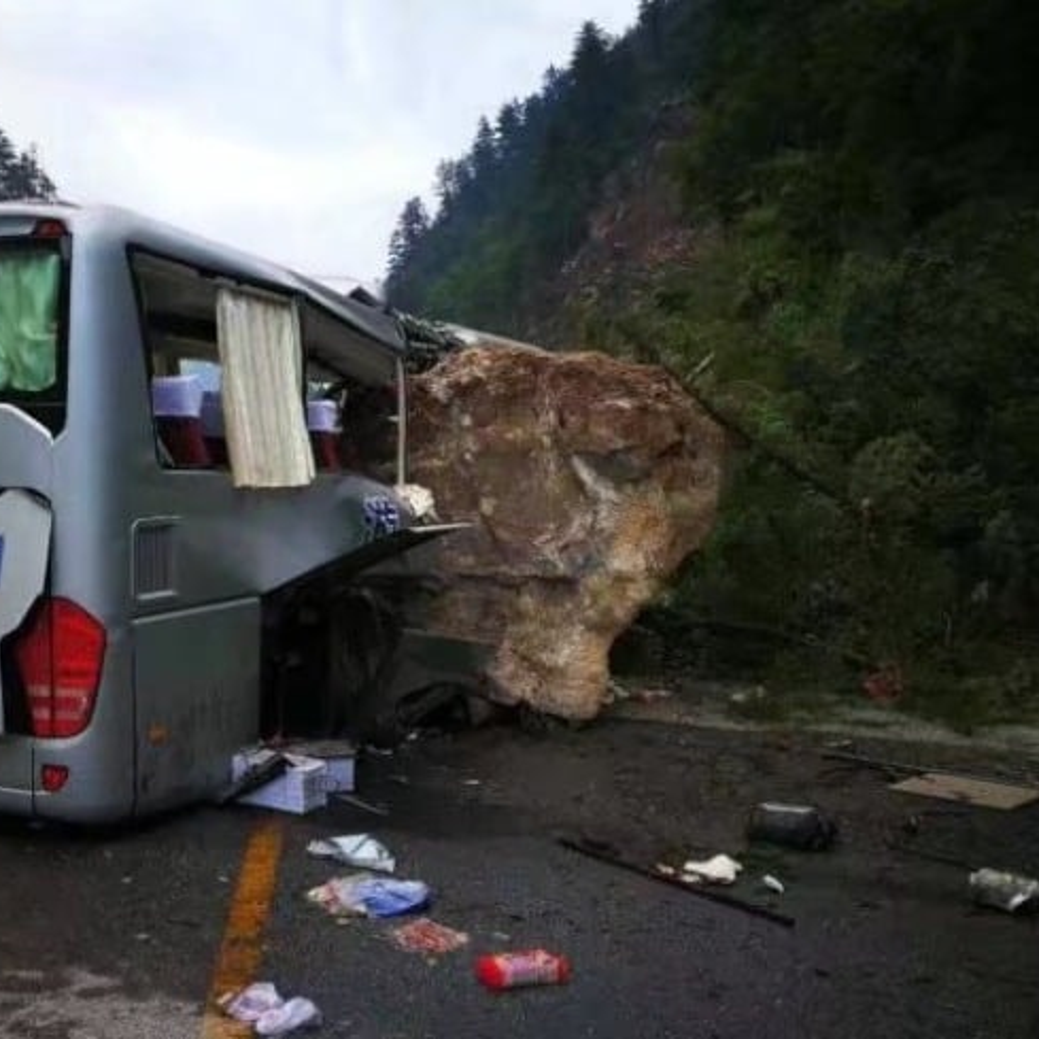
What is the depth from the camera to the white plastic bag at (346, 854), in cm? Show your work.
Opposite edges: (307, 845), (395, 860)
True span across the view: about 34.4 cm
Apparent span = sqrt((395 - 307)^2 + (860 - 845)^2) = 89 px
Focal length: about 1270 px
Depth = focal length * true span / apparent span = 1270 * 34.4 / 89 = 490.9 cm
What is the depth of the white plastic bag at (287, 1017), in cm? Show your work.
Opposite edges: (253, 1030), (317, 1006)
True span across the view: about 18.5 cm
Apparent span = sqrt((317 - 253)^2 + (1030 - 1006)^2) = 68 px
Depth = focal length * true span / apparent span = 1270 * 18.5 / 68 = 345.5 cm
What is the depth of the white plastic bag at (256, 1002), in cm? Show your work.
Opposite edges: (226, 1014), (276, 987)
True span across the view: about 15.7 cm
Apparent span = sqrt((276 - 226)^2 + (1014 - 987)^2) = 57 px
Depth = focal length * true span / apparent span = 1270 * 15.7 / 57 = 349.8 cm
